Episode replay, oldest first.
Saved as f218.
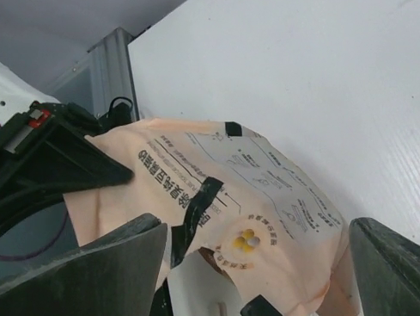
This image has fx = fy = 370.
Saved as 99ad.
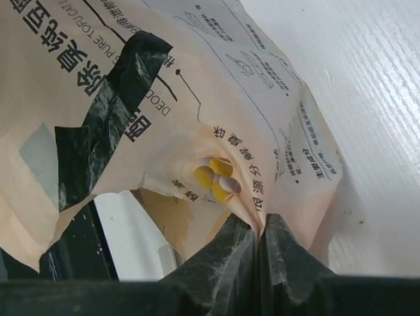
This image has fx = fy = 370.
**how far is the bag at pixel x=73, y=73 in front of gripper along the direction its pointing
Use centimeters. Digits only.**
4.4

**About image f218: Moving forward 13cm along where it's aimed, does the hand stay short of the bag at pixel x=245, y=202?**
No

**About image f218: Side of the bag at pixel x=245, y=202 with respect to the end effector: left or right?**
left

